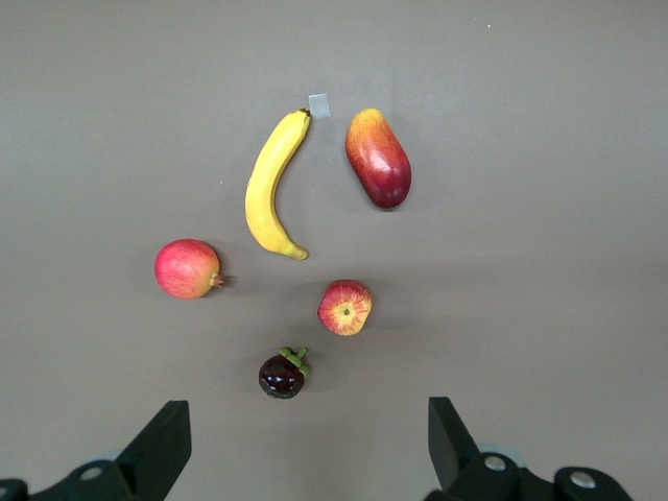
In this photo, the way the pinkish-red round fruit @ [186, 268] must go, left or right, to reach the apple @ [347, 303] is right.
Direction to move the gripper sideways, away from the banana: right.
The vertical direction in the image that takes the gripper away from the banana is down.
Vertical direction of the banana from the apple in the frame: up
